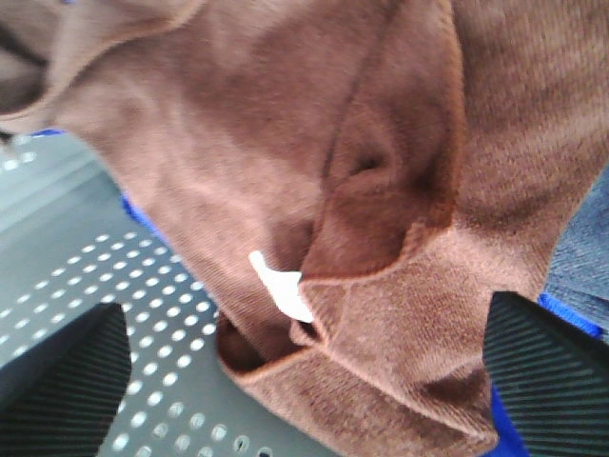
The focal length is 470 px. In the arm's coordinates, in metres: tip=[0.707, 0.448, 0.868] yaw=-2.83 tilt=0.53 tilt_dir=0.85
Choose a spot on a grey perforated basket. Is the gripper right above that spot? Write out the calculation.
Grey perforated basket: pixel (168, 327)
Going straight down, the gripper lands at: (338, 273)
Offset right in the image ≈ -0.088 m
Offset up in the image ≈ -0.085 m
Image right, in the arm's axes = (cos(yaw), sin(yaw)) = (cos(-2.83), sin(-2.83)) = (-0.952, -0.307)
Image up, in the arm's axes = (-sin(yaw), cos(yaw)) = (0.307, -0.952)
Move = offset right × image right + offset up × image up = -0.088 × (-0.952, -0.307) + (-0.085) × (0.307, -0.952) = (0.058, 0.108) m
Goal = tip + move = (0.707, 0.448) + (0.058, 0.108) = (0.765, 0.556) m
Length of the move = √(0.058² + 0.108²) = 0.123 m
Lined up (within 0.02 m)? 0.123 ≥ 0.02, so no
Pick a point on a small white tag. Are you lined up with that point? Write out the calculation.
Small white tag: pixel (281, 286)
Going straight down, the gripper lands at: (338, 273)
Offset right in the image ≈ -0.025 m
Offset up in the image ≈ -0.025 m
Image right, in the arm's axes = (cos(yaw), sin(yaw)) = (cos(-2.83), sin(-2.83)) = (-0.952, -0.307)
Image up, in the arm's axes = (-sin(yaw), cos(yaw)) = (0.307, -0.952)
Move = offset right × image right + offset up × image up = -0.025 × (-0.952, -0.307) + (-0.025) × (0.307, -0.952) = (0.016, 0.031) m
Goal = tip + move = (0.707, 0.448) + (0.016, 0.031) = (0.723, 0.479) m
Length of the move = √(0.016² + 0.031²) = 0.035 m
Lined up (within 0.02 m)? 0.035 ≥ 0.02, so no
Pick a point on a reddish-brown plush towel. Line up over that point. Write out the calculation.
Reddish-brown plush towel: pixel (314, 171)
Going straight down, the gripper lands at: (338, 273)
Offset right in the image ≈ -0.024 m
Offset up in the image ≈ 0.010 m
Image right, in the arm's axes = (cos(yaw), sin(yaw)) = (cos(-2.83), sin(-2.83)) = (-0.952, -0.307)
Image up, in the arm's axes = (-sin(yaw), cos(yaw)) = (0.307, -0.952)
Move = offset right × image right + offset up × image up = -0.024 × (-0.952, -0.307) + 0.010 × (0.307, -0.952) = (0.026, -0.002) m
Goal = tip + move = (0.707, 0.448) + (0.026, -0.002) = (0.733, 0.446) m
Length of the move = √(0.026² + (-0.002)²) = 0.026 m
Lined up before moving (within 0.02 m)? 0.026 ≥ 0.02, so no
